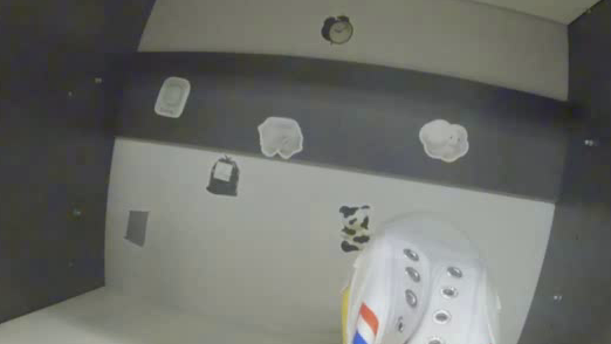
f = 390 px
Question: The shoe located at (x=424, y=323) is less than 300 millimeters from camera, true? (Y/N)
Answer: Y

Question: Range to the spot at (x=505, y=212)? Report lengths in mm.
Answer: 333 millimeters

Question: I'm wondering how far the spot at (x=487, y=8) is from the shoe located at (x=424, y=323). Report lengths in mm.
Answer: 371 millimeters

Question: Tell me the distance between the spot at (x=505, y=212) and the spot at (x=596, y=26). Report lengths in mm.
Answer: 240 millimeters

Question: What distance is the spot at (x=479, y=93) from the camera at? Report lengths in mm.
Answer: 340 millimeters

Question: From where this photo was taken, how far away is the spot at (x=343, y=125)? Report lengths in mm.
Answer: 363 millimeters

